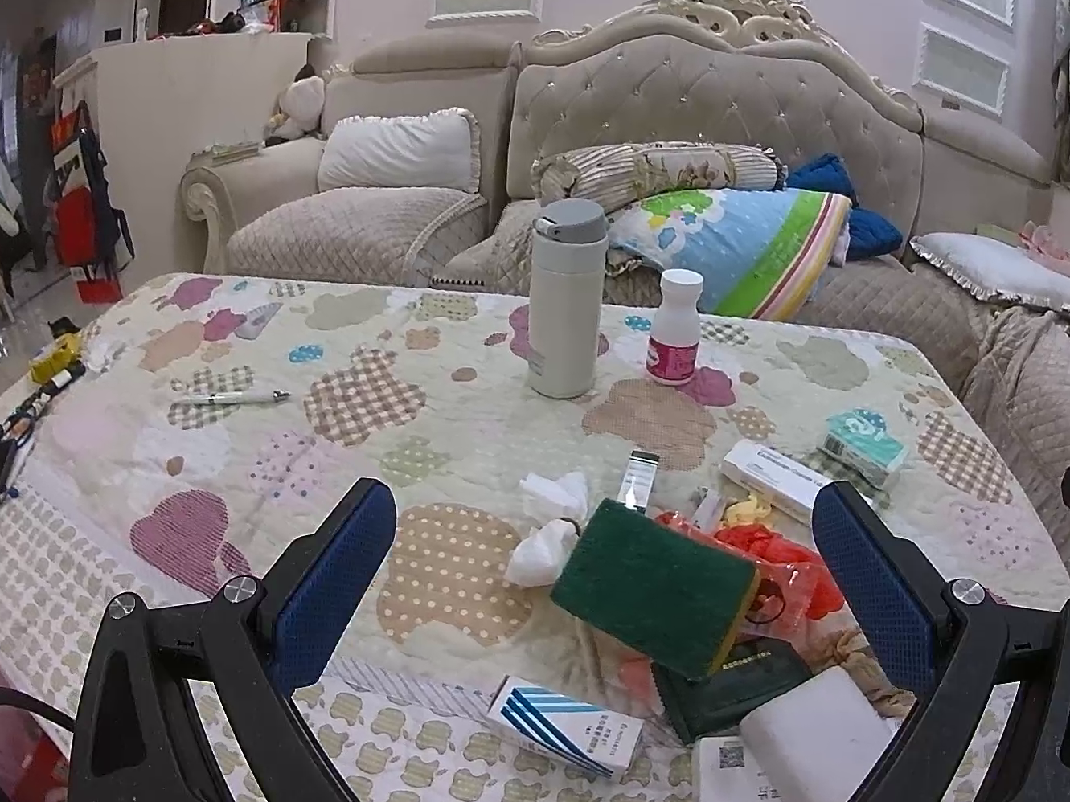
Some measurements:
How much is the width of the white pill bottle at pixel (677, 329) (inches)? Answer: 2 inches
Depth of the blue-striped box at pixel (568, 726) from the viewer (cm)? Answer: 18 centimeters
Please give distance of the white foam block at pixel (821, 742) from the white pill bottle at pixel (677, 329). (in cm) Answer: 36 centimeters
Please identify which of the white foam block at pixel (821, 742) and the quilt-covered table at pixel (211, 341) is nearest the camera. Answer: the white foam block
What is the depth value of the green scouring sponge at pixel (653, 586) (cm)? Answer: 23 centimeters
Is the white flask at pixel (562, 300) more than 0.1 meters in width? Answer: nope
